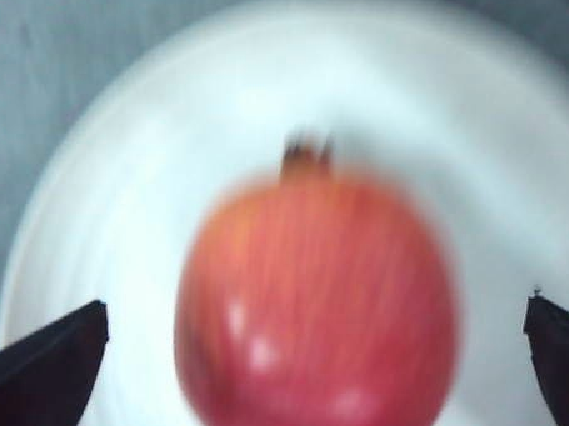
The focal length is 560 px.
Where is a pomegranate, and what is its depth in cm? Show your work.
Pixel: (315, 336)
Opposite edges: (202, 420), (430, 233)
Span in pixels = √((430 − 202)² + (420 − 233)²) = 295 px
Physical span ≈ 7.0 cm
Depth = focal length × physical span / span in pixels = 560 × 7.0 / 295 = 13.3 cm
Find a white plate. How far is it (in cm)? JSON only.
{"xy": [424, 93], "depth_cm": 20.5}
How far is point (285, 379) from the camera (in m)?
0.12
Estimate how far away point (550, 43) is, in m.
0.20
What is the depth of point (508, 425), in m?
0.18
